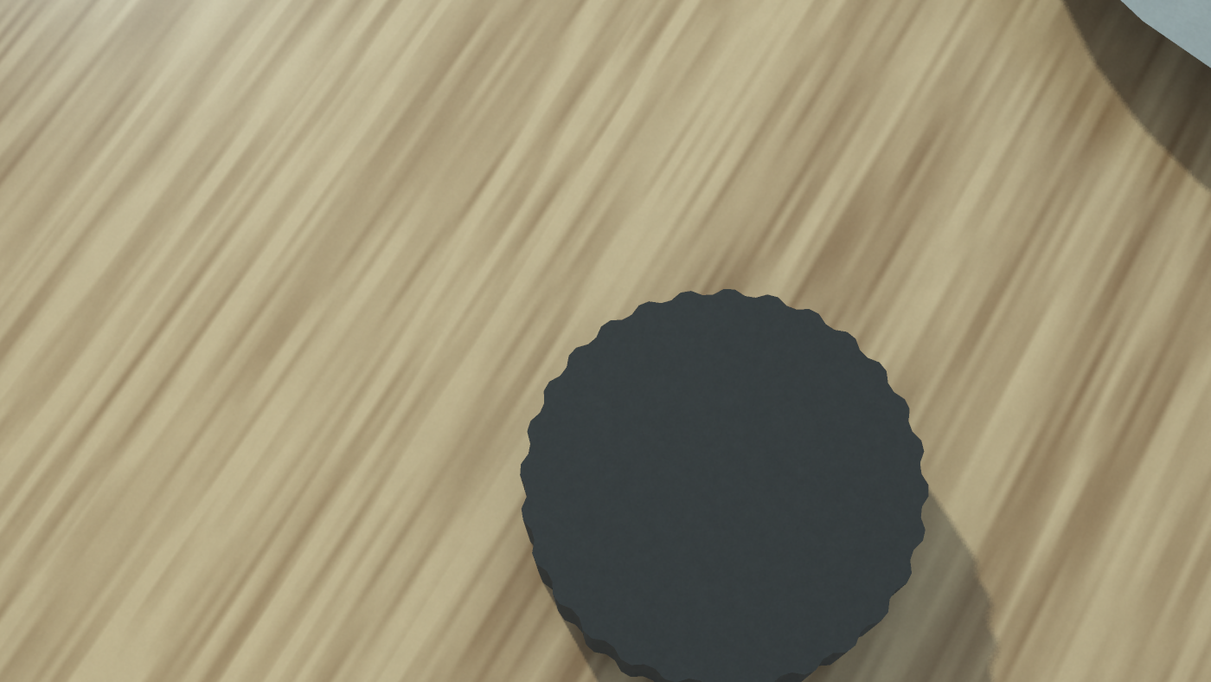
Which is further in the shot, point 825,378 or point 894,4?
point 894,4

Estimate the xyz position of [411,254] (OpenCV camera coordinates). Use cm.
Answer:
(-3.1, -1.4, 23.1)

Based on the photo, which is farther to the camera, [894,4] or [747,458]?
[894,4]

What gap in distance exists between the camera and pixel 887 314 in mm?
227

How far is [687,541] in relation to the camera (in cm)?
19.9

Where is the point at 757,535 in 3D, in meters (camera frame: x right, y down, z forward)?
(0.021, 0.027, 0.199)

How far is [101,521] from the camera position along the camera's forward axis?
218 millimetres

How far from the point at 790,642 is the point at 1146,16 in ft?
0.368

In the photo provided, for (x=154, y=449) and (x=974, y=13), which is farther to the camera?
(x=974, y=13)

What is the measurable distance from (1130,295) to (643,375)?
0.081 meters

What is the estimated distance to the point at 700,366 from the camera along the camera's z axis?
0.680ft

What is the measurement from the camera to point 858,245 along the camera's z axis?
23.1cm

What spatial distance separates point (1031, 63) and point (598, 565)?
114 mm

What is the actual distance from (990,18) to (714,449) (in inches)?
3.73

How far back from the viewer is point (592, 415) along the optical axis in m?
0.205

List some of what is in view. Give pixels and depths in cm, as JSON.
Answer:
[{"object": "cap", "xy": [722, 491], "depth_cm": 20.1}]

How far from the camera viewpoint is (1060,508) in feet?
0.711

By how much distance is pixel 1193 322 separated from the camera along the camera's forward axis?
226mm
